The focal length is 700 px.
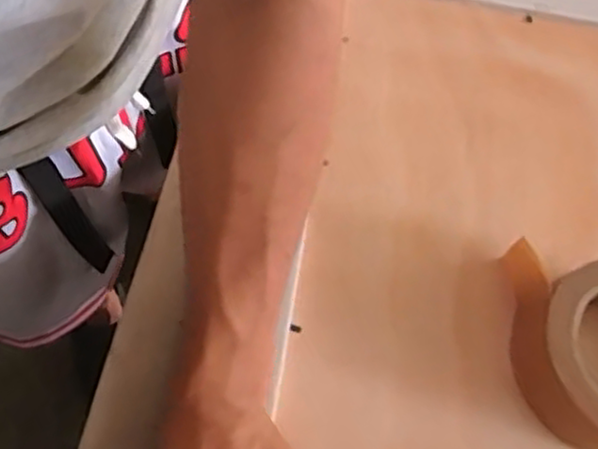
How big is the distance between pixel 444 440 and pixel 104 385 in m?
0.21

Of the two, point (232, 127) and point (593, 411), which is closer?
point (232, 127)

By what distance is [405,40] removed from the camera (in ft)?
1.83

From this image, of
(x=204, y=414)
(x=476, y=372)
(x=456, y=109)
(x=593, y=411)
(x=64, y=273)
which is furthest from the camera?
(x=64, y=273)

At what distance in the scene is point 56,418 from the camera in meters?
1.14

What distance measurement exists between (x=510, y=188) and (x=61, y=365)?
2.845 ft

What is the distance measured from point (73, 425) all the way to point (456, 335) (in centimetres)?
82.8

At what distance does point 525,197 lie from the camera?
532mm

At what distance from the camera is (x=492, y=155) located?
1.772 feet

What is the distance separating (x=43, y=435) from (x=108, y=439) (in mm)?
783

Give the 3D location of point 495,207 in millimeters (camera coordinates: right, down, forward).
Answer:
(129, -15, 524)

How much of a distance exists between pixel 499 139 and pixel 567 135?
0.05 metres

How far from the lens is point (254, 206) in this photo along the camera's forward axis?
0.33 meters

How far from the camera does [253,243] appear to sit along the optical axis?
0.34 m

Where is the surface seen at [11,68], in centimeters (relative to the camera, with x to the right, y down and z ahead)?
(-14.8, -8.0, 33.7)

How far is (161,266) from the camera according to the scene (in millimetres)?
484

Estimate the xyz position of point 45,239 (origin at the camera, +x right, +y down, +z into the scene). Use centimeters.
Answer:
(-20.9, 1.4, 55.6)

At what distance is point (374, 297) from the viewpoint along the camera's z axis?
19.28 inches

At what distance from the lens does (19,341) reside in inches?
27.24

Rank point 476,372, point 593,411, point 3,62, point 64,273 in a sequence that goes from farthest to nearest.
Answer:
point 64,273 → point 476,372 → point 593,411 → point 3,62

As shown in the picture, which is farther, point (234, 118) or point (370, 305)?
point (370, 305)

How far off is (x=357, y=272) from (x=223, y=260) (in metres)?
0.17

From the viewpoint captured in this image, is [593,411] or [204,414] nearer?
[204,414]
